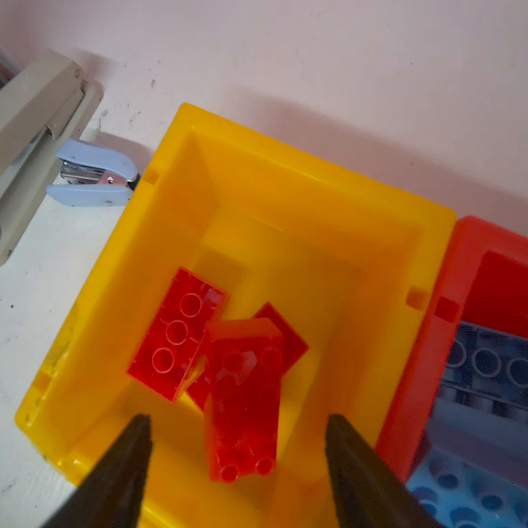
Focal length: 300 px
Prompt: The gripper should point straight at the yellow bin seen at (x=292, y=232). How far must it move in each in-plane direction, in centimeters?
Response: right 3.8 centimeters / up 2.1 centimeters

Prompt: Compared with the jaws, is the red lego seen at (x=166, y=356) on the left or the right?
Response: left

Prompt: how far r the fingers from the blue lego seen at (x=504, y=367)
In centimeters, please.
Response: 14.6 centimeters

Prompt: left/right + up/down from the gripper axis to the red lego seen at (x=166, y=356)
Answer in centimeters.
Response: left 3.6 centimeters / down 3.1 centimeters

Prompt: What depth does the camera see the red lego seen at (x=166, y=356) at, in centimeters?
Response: 16.6 centimeters

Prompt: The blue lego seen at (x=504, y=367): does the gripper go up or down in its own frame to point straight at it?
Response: down

